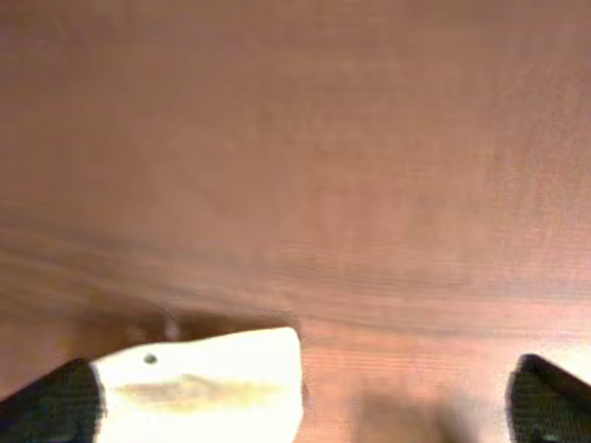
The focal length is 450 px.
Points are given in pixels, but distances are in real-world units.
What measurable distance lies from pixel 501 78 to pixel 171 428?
0.826 feet

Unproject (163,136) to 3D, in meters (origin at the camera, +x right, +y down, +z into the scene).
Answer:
(-0.070, -0.045, 0.244)

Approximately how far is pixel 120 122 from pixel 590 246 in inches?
10.24

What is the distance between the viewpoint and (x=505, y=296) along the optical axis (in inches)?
9.41

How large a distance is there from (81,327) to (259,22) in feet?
0.63

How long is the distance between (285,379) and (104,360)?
9.8 centimetres

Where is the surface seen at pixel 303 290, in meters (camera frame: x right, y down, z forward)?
(0.005, 0.038, 0.247)

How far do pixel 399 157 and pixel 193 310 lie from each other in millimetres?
139

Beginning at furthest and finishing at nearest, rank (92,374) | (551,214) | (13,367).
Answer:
(13,367), (551,214), (92,374)

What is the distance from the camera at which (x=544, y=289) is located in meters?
0.24

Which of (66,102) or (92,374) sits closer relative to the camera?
(92,374)

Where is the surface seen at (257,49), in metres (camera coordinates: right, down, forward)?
(-0.019, -0.089, 0.236)

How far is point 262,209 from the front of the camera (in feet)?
0.80

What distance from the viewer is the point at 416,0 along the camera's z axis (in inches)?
8.95

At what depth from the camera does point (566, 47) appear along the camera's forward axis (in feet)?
0.74

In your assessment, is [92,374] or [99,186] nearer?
[92,374]

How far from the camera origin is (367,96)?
9.21 inches

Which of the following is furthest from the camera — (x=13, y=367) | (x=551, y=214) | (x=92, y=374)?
(x=13, y=367)

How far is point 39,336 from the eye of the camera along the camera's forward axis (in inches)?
10.25

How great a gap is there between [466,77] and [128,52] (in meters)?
0.18

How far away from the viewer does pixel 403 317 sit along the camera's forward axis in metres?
0.24

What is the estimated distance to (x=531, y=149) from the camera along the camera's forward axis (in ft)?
0.76

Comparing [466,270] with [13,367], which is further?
[13,367]
